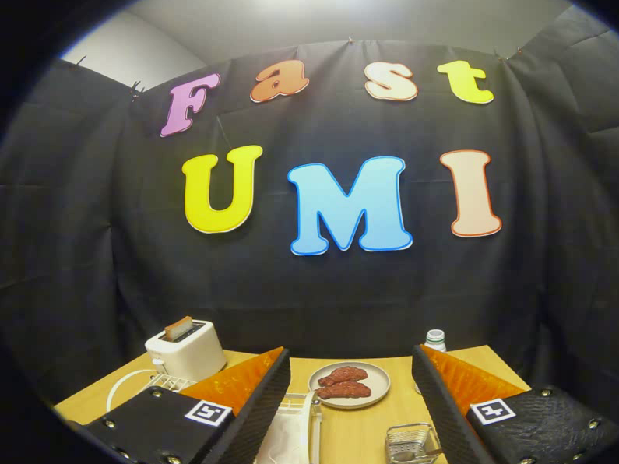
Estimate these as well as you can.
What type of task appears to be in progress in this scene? A food preparation or serving task appears to be in progress.
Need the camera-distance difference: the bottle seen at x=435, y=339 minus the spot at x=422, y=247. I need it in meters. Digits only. -0.248
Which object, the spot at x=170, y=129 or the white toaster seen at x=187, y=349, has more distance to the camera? spot at x=170, y=129
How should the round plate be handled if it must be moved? Keep it level so that its contents do not slide off.
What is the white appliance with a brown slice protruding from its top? A toaster
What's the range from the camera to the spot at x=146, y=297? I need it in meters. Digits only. 0.828
